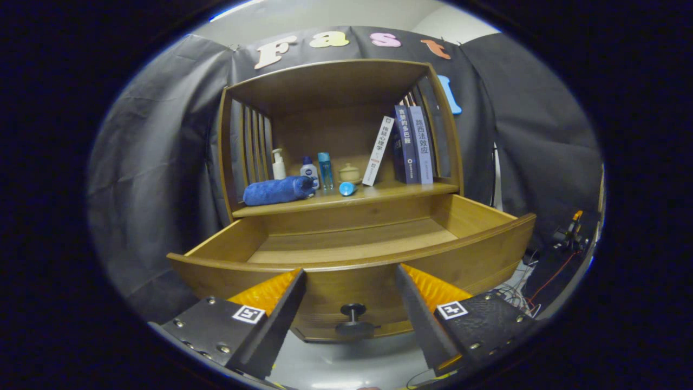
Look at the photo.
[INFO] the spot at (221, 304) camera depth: 6 cm.
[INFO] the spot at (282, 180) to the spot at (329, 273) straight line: 33 cm.
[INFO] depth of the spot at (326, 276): 14 cm.
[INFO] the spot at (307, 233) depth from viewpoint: 48 cm.
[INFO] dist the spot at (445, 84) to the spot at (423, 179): 80 cm.
